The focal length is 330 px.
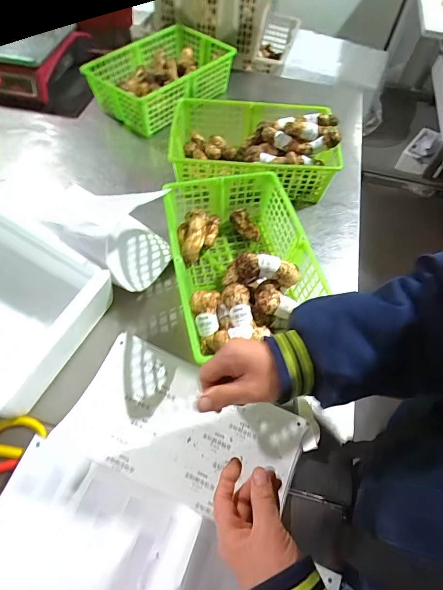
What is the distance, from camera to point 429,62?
1780 millimetres

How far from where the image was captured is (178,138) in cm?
65.3

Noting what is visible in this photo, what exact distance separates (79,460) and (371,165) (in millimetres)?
1820

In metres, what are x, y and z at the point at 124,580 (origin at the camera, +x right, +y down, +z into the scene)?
(-0.110, 0.323, 0.378)

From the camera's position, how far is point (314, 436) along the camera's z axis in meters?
0.470

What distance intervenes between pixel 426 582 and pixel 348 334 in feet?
0.648

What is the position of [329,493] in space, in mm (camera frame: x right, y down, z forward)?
(145, 267, 450)

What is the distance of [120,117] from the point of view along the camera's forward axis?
2.617 feet

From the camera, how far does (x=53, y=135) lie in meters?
0.791

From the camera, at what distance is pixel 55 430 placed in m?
0.461

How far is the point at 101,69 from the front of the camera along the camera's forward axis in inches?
30.71

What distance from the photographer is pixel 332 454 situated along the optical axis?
19.18 inches

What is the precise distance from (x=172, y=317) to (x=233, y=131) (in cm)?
43.0

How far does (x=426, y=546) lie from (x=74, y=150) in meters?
0.896

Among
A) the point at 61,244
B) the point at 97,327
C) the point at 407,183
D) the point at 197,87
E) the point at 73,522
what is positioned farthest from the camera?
the point at 407,183

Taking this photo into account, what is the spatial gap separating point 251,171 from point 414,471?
511 millimetres

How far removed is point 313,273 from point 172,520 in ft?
1.267

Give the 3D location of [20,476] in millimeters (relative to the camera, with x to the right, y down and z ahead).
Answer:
(-256, 232, 426)

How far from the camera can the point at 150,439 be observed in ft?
1.556

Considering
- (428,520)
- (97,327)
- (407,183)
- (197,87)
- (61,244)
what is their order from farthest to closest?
(407,183) > (197,87) > (97,327) > (61,244) > (428,520)

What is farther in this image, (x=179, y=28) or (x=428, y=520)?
(x=179, y=28)

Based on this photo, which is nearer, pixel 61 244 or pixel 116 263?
pixel 61 244

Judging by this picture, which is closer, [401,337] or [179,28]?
[401,337]
